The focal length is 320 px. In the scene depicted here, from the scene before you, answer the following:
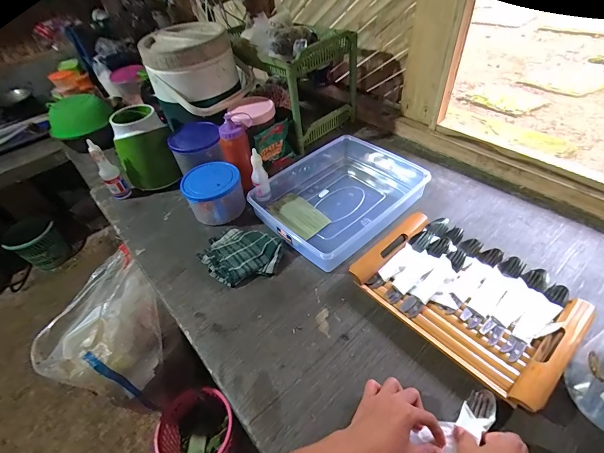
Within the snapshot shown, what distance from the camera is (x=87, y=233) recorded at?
89.55 inches

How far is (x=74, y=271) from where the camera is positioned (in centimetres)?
208.2

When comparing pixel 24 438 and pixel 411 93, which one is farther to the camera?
pixel 24 438

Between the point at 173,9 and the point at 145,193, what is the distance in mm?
1441

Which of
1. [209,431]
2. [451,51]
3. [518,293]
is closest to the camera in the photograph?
[518,293]

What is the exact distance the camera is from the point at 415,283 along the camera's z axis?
0.59 meters

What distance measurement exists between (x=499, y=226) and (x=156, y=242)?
80.7cm

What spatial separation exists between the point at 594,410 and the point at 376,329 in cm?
31.2

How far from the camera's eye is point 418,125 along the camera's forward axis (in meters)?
0.94

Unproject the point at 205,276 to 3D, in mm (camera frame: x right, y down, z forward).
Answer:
(-204, 106, 674)

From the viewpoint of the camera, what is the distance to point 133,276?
1.03 meters

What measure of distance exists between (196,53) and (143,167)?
33.2cm

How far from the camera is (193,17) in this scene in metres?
1.74

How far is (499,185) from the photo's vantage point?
79.3 centimetres

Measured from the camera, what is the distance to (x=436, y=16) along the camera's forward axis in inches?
29.14

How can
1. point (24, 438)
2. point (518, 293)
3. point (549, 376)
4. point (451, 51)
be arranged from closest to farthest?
point (549, 376), point (518, 293), point (451, 51), point (24, 438)

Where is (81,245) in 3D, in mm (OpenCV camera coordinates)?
(-1568, 134, 2254)

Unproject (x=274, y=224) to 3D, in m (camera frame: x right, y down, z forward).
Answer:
(-0.062, -0.005, 0.725)

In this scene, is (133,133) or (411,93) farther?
(411,93)

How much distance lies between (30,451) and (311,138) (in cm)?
171.8

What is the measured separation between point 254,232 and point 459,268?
43.1cm

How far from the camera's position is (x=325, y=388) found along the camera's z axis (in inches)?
19.97
